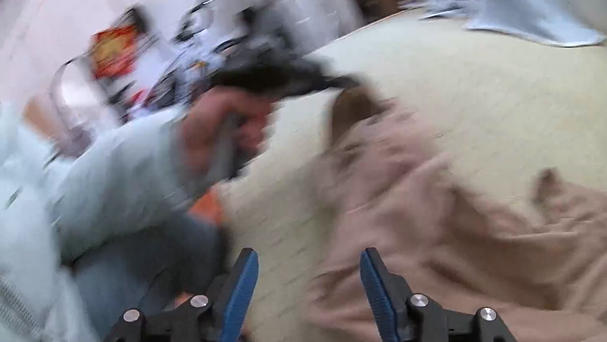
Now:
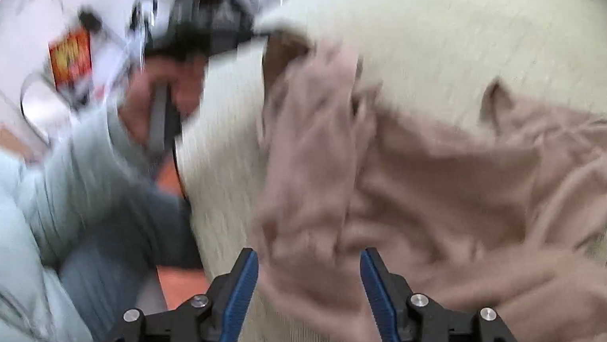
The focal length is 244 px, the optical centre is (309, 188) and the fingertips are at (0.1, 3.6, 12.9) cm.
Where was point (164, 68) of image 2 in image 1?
[236, 98]
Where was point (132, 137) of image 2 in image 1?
[190, 159]
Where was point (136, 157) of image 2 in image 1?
[190, 180]
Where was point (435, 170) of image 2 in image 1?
[495, 251]
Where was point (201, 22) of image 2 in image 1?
[281, 61]
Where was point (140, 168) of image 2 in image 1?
[191, 192]
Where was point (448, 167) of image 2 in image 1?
[507, 249]
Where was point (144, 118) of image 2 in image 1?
[208, 143]
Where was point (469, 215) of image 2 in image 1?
[516, 291]
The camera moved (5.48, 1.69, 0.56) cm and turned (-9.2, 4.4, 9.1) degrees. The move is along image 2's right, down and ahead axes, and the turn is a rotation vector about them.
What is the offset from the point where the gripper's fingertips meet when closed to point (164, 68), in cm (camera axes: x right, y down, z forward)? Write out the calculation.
In image 1: (236, 98)
Lens distortion: too large to triangulate
Depth by eye ≈ 21.5 cm
Right of the camera ≈ -16.3 cm
Down from the camera ≈ -13.6 cm
From the fingertips = (right, down, depth) - fingertips = (-16.3, -13.6, 21.5) - (0.1, 3.6, 12.9) = (-16.4, -17.2, 8.6) cm
Is that point where the fingertips would close? no
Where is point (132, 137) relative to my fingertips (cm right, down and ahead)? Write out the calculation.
In image 1: (190, 159)
Lens distortion: too large to triangulate
Depth by eye ≈ 23.2 cm
Right of the camera ≈ -21.3 cm
Down from the camera ≈ -6.1 cm
From the fingertips = (right, down, depth) - fingertips = (-21.3, -6.1, 23.2) - (0.1, 3.6, 12.9) = (-21.4, -9.7, 10.3) cm
Is that point where the fingertips would close? no
